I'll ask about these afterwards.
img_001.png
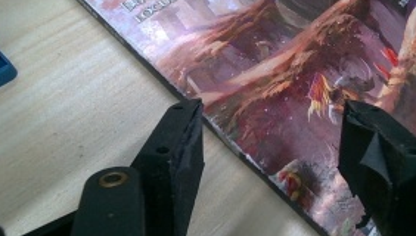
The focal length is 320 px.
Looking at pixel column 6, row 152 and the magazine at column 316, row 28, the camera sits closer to pixel column 6, row 152.
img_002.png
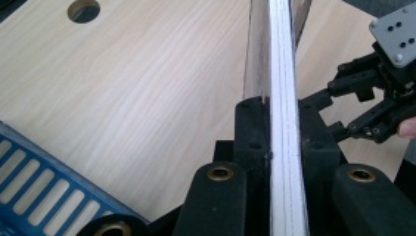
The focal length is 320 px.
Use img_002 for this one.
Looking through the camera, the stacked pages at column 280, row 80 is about 85 millimetres away.
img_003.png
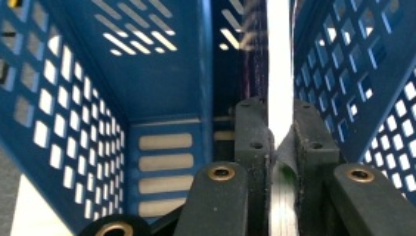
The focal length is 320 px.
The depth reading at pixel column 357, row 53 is 167 millimetres.
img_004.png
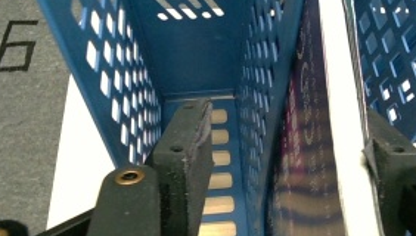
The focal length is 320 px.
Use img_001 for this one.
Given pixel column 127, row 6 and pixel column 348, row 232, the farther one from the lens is pixel column 127, row 6.
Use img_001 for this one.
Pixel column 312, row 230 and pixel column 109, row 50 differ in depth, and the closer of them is pixel column 312, row 230.
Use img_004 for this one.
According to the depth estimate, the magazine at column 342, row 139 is 69 millimetres from the camera.
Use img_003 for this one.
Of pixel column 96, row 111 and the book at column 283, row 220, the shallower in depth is the book at column 283, row 220.
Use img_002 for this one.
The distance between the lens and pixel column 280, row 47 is 89 millimetres.
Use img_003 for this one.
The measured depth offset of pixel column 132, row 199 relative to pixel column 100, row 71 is 73 millimetres.
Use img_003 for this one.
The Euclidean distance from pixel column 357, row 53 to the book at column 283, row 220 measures 123 millimetres.
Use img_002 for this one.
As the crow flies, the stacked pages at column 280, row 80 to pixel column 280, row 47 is 10 millimetres.
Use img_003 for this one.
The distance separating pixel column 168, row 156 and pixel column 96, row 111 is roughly 121 millimetres.
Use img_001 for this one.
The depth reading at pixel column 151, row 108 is 129 millimetres.
